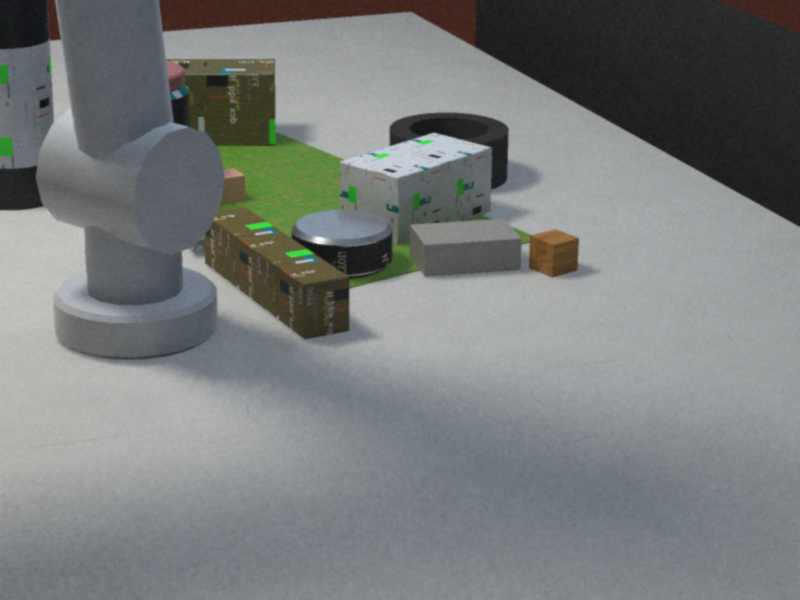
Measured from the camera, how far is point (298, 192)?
1.87m

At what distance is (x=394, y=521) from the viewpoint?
1.25m

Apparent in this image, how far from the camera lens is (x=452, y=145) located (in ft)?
5.91

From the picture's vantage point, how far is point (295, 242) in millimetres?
1598

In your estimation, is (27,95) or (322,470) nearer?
(322,470)

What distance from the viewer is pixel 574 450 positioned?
4.418 ft

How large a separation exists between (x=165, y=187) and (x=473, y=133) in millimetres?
543

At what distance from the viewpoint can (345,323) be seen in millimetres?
1537

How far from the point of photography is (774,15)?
5399 millimetres

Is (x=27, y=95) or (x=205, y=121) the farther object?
(x=205, y=121)

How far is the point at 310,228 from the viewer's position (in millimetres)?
1662

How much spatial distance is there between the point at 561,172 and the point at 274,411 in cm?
62.5

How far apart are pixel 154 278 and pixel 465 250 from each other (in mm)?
290

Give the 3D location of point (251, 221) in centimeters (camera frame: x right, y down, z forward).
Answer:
(-12.3, -6.5, 164.6)

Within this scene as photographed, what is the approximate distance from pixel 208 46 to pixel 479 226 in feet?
2.66

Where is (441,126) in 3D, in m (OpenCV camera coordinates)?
(0.040, -0.169, 1.940)

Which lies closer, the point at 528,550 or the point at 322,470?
the point at 528,550

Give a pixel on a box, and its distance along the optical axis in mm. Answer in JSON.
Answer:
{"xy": [419, 182], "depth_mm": 1731}
